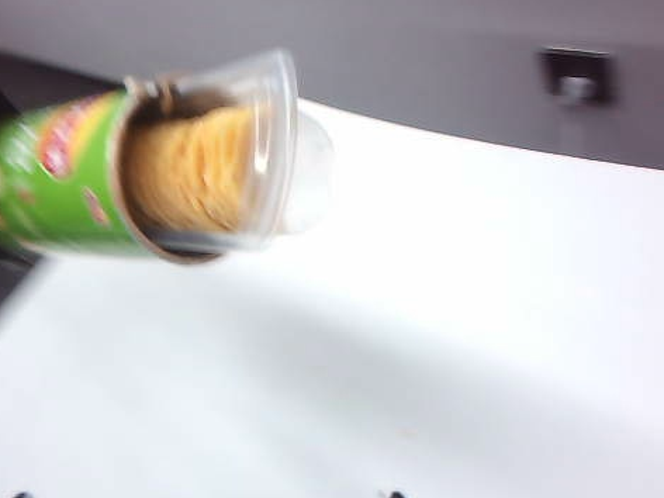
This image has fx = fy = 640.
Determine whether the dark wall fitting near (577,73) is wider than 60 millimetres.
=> Yes.
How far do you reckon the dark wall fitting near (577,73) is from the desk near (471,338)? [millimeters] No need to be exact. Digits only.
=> 635
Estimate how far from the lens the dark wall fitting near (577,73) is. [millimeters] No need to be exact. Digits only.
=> 870
